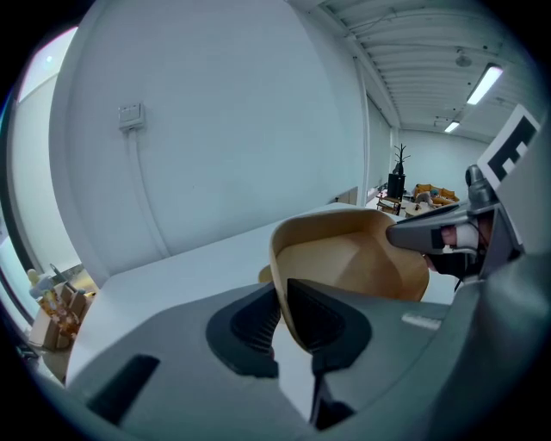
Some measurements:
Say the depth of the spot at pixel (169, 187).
about 36.5 cm

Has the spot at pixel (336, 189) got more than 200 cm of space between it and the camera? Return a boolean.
false

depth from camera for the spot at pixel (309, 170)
about 74.1 cm

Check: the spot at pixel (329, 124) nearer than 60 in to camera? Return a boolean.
true

